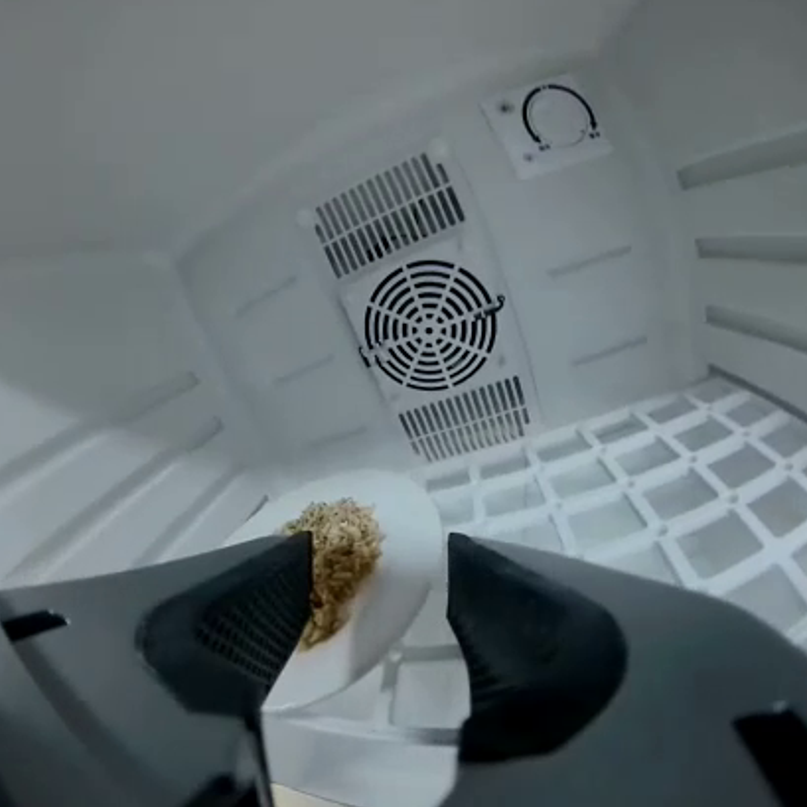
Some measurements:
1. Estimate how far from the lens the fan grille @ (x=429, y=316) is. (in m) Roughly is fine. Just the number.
0.17
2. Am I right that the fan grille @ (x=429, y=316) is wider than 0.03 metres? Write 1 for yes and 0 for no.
1
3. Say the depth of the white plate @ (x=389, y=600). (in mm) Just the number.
109
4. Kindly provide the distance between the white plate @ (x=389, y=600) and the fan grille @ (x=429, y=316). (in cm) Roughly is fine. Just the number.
15
